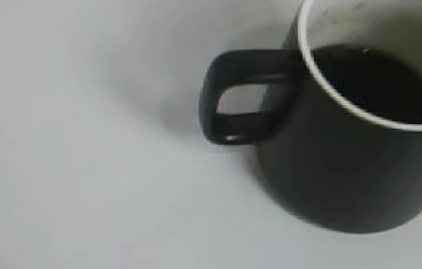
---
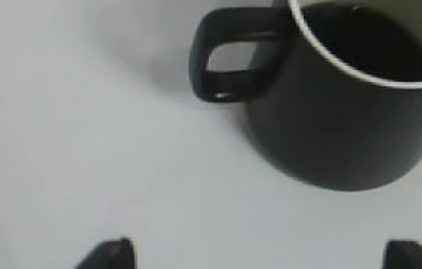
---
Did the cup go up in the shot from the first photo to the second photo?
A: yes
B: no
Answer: A
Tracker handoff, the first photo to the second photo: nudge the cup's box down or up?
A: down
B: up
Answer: B
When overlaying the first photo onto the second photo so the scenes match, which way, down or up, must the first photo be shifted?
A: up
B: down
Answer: A
